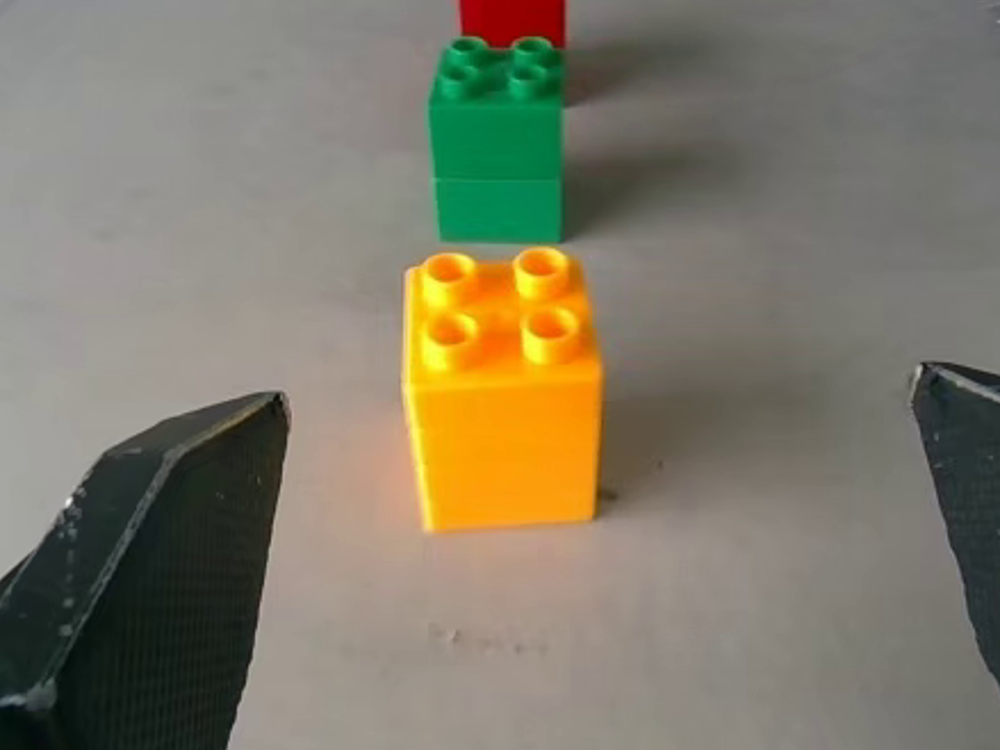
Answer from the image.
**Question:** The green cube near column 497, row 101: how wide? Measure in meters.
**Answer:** 0.030

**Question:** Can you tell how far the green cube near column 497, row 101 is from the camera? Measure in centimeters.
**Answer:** 20.2

